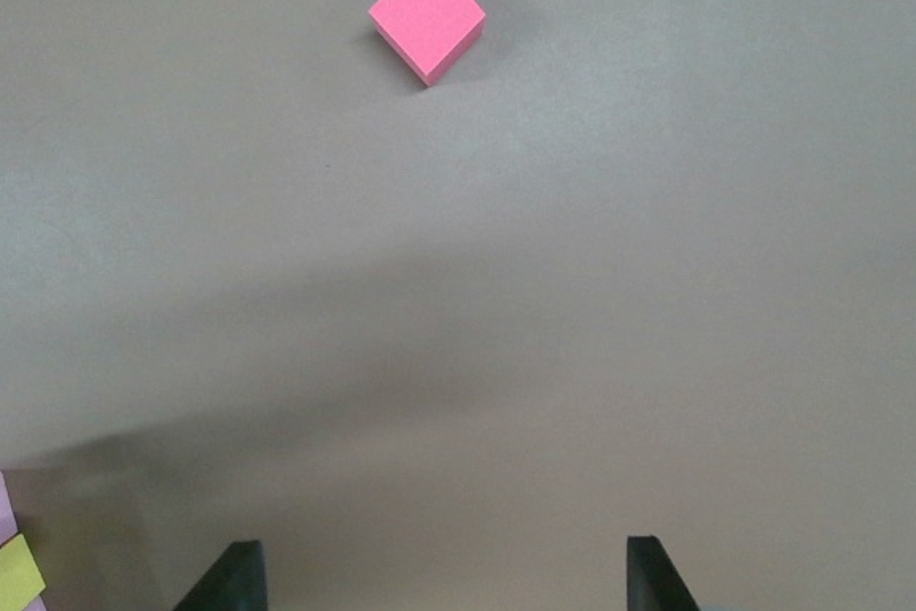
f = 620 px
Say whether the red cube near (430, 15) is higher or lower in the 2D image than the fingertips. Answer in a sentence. The red cube near (430, 15) is higher in the 2D image.
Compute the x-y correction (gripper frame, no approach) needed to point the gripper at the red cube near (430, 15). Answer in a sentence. Aligning the claw with the red cube near (430, 15) in the end effector's frame takes 0.027 metres left and 0.241 metres up.
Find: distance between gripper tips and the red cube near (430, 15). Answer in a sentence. The gap from the gripper tips to the red cube near (430, 15) is around 0.380 metres.
